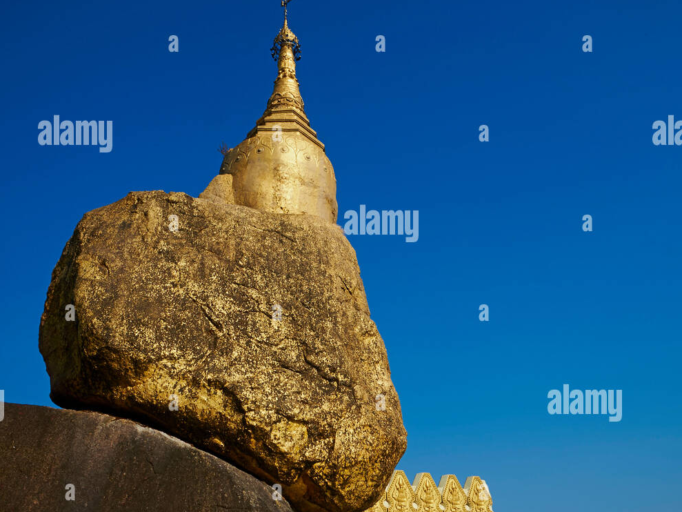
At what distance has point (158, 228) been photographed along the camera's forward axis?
7.21 m

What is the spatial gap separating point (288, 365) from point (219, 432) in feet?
2.94

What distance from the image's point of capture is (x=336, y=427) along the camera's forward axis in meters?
6.59

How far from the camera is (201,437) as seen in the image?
644 cm

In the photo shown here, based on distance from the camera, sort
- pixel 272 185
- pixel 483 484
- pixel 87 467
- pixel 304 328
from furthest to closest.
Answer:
pixel 483 484 > pixel 272 185 > pixel 304 328 > pixel 87 467

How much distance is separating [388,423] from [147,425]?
240 cm

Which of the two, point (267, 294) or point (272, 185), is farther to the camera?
point (272, 185)

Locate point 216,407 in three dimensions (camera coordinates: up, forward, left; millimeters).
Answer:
(-1410, 6369, 1153)

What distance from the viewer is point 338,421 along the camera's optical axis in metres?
6.62

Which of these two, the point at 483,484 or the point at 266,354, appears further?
the point at 483,484

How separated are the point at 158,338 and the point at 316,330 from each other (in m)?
1.58

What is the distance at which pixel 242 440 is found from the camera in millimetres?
6362

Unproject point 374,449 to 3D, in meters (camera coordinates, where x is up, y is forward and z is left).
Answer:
(-1.95, 6.78, -0.33)

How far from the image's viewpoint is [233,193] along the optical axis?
9.45m

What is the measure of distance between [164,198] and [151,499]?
3.19m

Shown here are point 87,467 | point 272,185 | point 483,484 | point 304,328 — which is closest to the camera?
point 87,467

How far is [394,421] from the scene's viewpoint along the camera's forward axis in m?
7.20

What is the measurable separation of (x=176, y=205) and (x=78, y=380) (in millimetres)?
2063

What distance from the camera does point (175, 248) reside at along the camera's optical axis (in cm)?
709

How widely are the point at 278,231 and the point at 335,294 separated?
99cm

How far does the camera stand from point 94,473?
5.86 metres

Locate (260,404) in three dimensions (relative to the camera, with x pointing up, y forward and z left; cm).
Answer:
(-139, 638, 75)

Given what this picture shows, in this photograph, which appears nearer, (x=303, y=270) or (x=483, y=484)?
(x=303, y=270)
